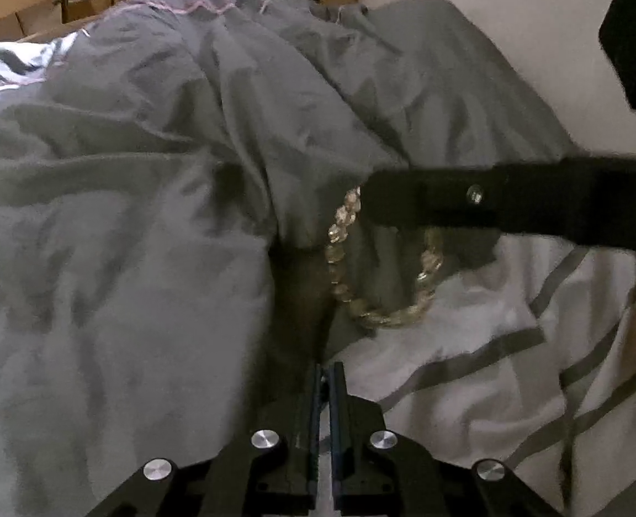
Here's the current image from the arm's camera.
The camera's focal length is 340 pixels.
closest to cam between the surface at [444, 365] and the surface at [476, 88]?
surface at [444, 365]
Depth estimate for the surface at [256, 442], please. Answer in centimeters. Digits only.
7.2
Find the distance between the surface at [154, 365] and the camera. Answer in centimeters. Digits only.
12.6
